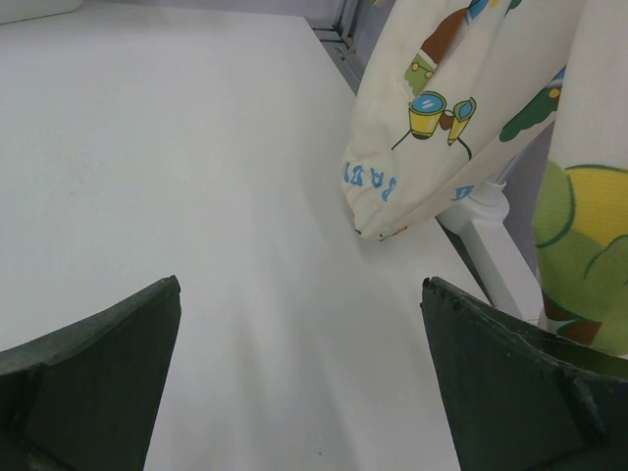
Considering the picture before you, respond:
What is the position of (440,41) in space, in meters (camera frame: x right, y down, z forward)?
(0.062, -0.095, 0.209)

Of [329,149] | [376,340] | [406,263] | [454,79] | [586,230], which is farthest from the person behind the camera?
[329,149]

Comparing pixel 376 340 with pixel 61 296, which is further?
pixel 376 340

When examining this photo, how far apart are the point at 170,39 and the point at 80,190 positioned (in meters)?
0.22

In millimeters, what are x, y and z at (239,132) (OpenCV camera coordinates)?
(-63, -87, 358)

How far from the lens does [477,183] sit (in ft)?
0.72

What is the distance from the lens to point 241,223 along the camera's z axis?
0.30 m

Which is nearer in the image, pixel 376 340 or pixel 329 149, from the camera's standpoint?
pixel 376 340

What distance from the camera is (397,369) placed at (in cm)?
25.4

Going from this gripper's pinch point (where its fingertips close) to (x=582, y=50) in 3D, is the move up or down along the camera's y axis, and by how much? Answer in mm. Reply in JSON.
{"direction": "up", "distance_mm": 55}

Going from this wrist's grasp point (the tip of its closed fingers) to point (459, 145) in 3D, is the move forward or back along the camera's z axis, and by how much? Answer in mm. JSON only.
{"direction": "forward", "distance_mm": 52}

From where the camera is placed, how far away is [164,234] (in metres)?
0.27

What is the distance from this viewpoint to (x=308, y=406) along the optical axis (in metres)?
0.23

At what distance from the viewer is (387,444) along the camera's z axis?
0.22 metres

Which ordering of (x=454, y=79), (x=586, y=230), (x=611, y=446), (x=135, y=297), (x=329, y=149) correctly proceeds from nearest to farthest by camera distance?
(x=611, y=446), (x=586, y=230), (x=135, y=297), (x=454, y=79), (x=329, y=149)

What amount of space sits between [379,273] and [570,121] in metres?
0.22

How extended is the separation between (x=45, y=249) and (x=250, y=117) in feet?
0.66

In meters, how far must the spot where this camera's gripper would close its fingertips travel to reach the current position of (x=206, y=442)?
0.11

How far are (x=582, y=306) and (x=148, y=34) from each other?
1.483 feet

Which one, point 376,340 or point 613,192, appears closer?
point 613,192

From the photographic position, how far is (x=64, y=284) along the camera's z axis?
0.776ft

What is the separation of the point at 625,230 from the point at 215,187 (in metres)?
0.27

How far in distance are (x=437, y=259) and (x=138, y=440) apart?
0.828 ft

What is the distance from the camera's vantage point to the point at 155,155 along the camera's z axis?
0.32m

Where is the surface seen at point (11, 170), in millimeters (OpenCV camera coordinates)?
(-203, -44, 277)

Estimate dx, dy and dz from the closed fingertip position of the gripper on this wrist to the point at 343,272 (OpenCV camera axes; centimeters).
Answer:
(2.5, 0.8, 14.1)

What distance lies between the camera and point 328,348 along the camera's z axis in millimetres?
251
